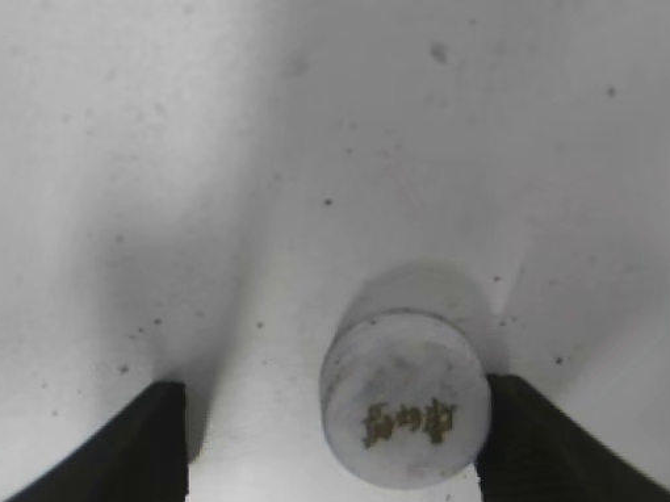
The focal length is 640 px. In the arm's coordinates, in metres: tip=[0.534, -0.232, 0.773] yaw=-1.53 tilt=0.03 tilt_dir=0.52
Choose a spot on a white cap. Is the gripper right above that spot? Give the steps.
White cap: pixel (405, 401)
Where the gripper would land: (335, 426)
Gap right in the picture ≈ 0.012 m
Gap up in the picture ≈ 0.014 m
Picture right, in the arm's axes = (cos(yaw), sin(yaw)) = (cos(-1.53), sin(-1.53)) = (0.041, -0.999)
Picture up, in the arm's axes = (-sin(yaw), cos(yaw)) = (0.999, 0.041)
Move = gap right × picture right + gap up × picture up = 0.012 × (0.041, -0.999) + 0.014 × (0.999, 0.041) = (0.014, -0.011) m
New position = tip + move = (0.534, -0.232) + (0.014, -0.011) = (0.548, -0.243) m
Distance to move = √(0.014² + (-0.011)²) = 0.018 m
Lined up (within 0.02 m)? 0.018 < 0.02, so yes
